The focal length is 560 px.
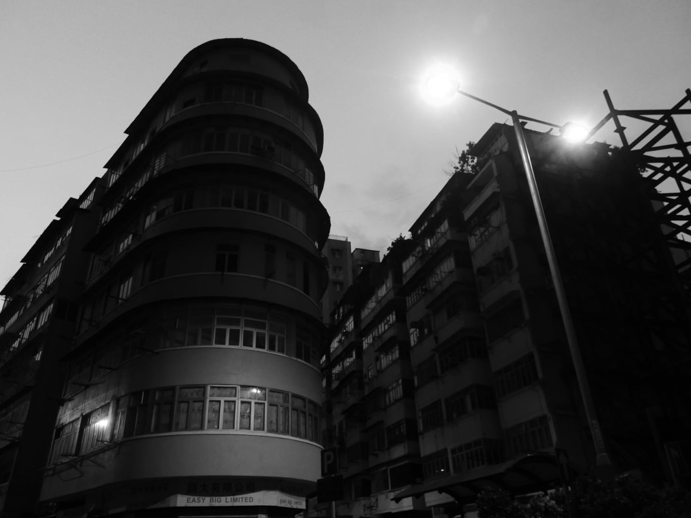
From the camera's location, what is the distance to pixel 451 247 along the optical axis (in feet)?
128

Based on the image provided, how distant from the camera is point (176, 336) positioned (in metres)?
23.8

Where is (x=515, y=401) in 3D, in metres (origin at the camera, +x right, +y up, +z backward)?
(9.28, -7.78, -30.89)

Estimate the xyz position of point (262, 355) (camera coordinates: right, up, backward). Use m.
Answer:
(-3.53, -4.11, -23.87)

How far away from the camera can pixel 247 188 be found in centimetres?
2745

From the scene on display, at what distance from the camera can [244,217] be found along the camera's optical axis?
2634 centimetres

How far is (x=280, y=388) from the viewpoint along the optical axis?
23783mm

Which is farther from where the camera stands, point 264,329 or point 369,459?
point 369,459

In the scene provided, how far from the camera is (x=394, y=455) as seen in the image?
1695 inches

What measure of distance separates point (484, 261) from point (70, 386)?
25325 millimetres

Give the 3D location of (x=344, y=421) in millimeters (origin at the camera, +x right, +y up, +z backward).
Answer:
(-128, -15076, -52283)

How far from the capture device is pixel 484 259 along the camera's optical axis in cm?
3582

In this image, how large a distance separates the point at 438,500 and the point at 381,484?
387 inches

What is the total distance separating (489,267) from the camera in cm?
3510

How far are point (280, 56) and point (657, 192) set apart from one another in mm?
23471

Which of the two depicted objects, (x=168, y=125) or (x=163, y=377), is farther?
(x=168, y=125)

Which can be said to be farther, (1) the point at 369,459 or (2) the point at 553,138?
(1) the point at 369,459

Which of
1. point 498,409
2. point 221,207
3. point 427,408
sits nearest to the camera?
point 221,207

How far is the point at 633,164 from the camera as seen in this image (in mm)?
33063

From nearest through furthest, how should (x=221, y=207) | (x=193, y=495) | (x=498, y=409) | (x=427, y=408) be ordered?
(x=193, y=495) → (x=221, y=207) → (x=498, y=409) → (x=427, y=408)

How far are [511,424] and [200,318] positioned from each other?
58.9ft

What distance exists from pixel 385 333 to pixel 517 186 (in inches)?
710

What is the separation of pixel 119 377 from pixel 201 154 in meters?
11.3
